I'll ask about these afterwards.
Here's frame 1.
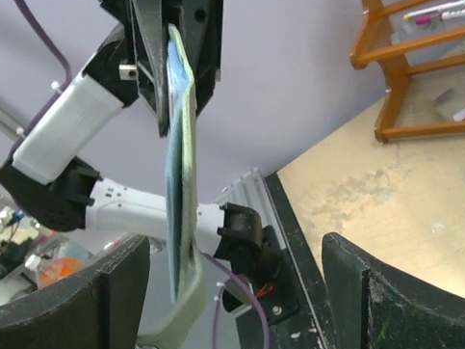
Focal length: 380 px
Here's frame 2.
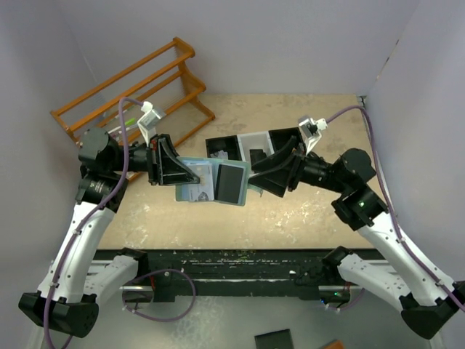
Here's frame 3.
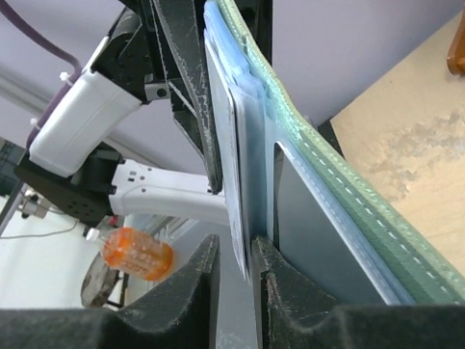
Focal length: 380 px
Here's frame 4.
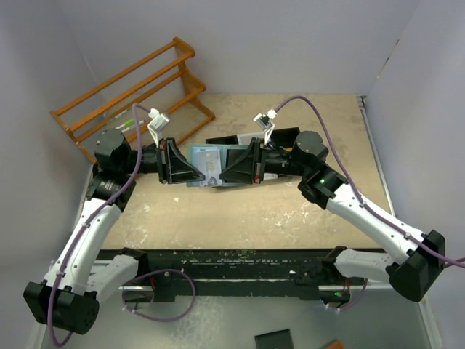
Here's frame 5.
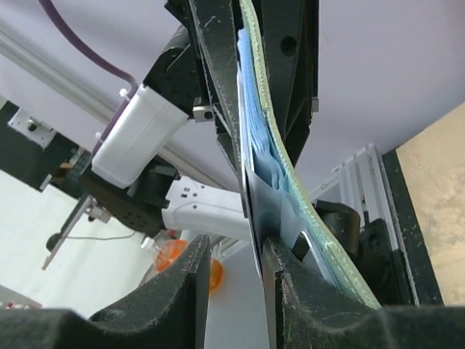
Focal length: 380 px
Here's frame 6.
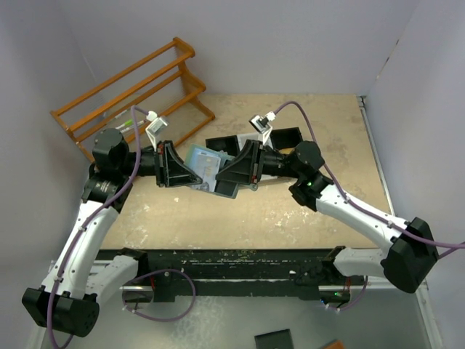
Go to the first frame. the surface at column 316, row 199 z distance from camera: 71.0 cm
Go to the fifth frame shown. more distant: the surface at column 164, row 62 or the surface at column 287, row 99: The surface at column 164, row 62
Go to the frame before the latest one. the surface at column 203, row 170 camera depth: 85.0 cm
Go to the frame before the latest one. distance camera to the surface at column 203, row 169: 84.8 cm
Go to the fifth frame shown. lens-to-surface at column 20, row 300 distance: 257.1 cm
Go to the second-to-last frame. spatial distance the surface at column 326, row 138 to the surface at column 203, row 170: 27.7 cm
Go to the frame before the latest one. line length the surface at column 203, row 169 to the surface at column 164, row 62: 53.5 cm
